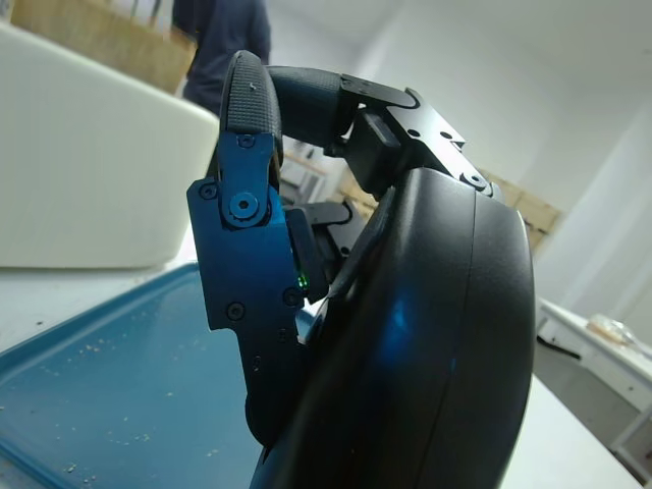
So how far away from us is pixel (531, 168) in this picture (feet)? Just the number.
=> 11
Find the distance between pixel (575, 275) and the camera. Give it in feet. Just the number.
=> 11
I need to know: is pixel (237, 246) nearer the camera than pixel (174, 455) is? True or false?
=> true
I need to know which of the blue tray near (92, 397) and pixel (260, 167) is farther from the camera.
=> blue tray near (92, 397)
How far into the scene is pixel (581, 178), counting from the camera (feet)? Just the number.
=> 10
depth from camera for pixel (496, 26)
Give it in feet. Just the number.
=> 10
